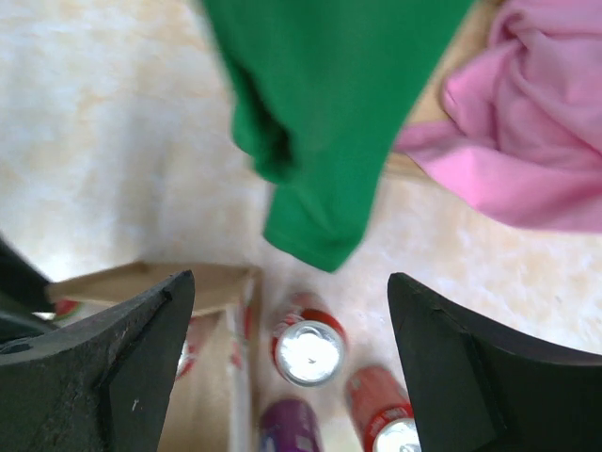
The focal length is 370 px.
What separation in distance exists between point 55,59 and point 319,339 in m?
0.402

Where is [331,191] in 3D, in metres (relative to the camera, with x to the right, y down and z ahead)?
(0.030, -0.037, 0.361)

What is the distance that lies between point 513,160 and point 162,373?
33.9cm

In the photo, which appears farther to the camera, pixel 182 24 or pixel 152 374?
pixel 182 24

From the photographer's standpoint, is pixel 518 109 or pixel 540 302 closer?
pixel 518 109

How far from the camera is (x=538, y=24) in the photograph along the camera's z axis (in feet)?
1.151

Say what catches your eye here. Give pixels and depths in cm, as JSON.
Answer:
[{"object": "red can", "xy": [309, 349], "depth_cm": 29.2}, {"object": "bag", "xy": [216, 286], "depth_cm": 32.7}]

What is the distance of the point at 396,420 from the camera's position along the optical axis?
298mm

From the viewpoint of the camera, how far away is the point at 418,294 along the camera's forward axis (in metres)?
0.119

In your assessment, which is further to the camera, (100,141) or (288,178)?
(100,141)

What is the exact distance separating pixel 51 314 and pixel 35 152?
21.5 cm

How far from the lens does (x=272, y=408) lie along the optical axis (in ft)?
1.280

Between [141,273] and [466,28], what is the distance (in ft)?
1.466

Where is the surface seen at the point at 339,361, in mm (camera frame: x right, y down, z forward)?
(30, 105, 293)

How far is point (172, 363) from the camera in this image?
12.6 cm

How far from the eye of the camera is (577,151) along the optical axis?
1.067ft

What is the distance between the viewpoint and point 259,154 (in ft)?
0.501

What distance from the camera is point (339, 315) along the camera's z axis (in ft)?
1.345
